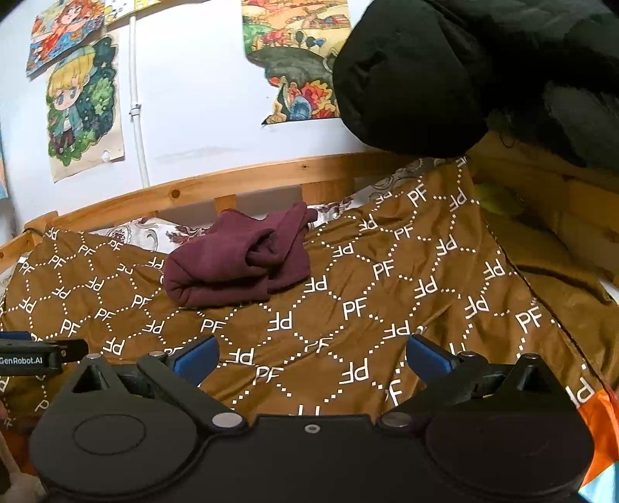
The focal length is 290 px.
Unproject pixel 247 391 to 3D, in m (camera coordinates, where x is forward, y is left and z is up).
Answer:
(0.298, 0.075, -0.140)

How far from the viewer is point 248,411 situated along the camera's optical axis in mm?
275

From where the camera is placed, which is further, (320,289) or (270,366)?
(320,289)

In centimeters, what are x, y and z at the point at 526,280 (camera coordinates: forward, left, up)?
(29.5, -26.7, -1.7)

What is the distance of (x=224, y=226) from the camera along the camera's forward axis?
0.562 metres

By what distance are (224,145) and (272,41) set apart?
285mm

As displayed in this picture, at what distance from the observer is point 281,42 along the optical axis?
53.0 cm

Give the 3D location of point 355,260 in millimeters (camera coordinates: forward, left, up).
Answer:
(443, -63, 10)

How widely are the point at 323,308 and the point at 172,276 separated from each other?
22.4 centimetres

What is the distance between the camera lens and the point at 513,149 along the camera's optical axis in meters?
0.438

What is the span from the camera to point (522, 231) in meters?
0.359

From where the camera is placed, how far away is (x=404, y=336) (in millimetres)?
324

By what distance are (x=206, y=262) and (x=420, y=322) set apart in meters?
0.286

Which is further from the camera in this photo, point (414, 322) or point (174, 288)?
point (174, 288)

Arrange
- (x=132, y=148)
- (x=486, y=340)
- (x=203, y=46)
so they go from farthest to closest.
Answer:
1. (x=132, y=148)
2. (x=203, y=46)
3. (x=486, y=340)

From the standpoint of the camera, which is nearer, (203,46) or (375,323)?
(375,323)

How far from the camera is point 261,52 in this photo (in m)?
0.537

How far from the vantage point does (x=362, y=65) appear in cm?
34.0

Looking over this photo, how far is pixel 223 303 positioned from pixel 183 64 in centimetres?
57.6

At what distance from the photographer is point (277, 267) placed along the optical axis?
40.5 cm

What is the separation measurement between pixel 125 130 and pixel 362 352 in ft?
2.363

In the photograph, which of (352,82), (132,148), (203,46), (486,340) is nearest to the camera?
(486,340)

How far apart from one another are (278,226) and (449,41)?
15.04 inches
